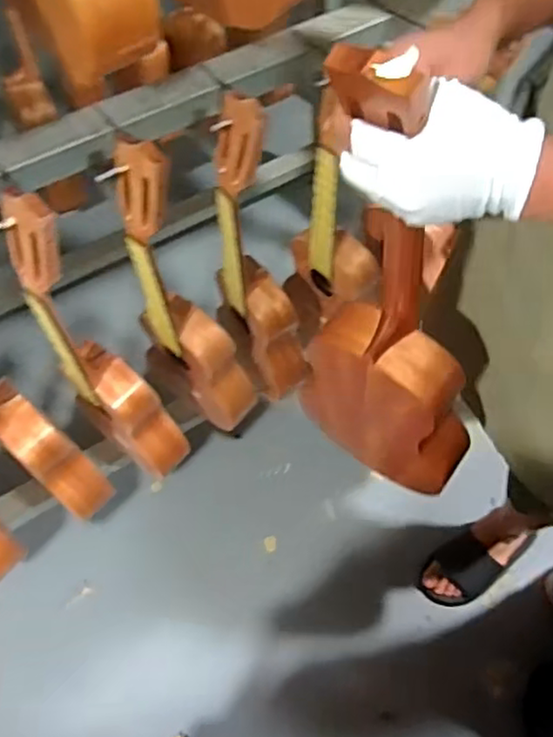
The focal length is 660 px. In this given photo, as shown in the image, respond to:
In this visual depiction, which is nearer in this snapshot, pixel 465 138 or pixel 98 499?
pixel 465 138

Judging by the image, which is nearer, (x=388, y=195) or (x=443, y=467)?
(x=388, y=195)

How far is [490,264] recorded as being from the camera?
0.81 meters

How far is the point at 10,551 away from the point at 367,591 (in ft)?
2.15

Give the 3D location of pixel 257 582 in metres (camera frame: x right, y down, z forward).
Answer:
(-0.036, 0.428, 1.319)

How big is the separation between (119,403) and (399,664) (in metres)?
0.71

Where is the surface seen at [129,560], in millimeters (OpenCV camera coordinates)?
(-299, 394, 1359)

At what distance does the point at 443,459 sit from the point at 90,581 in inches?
33.52

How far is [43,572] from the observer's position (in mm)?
1347

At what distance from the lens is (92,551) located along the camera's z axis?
53.84 inches

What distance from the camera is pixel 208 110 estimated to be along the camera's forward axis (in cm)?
85.5

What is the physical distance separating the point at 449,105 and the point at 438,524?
1.00m

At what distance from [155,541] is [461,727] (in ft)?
2.21

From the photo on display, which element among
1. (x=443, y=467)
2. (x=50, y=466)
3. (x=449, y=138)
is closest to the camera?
(x=449, y=138)

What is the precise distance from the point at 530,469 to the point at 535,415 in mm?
119

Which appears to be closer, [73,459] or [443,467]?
[443,467]

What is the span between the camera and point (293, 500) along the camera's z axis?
1.38m

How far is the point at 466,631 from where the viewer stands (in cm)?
120.3

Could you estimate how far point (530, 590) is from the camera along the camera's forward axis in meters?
1.25

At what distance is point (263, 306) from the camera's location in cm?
102.1

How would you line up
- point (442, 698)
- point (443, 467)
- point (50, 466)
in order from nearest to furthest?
point (443, 467), point (50, 466), point (442, 698)

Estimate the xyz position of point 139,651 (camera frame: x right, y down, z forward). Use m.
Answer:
(-0.261, 0.544, 1.275)

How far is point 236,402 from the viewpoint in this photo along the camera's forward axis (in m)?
1.11
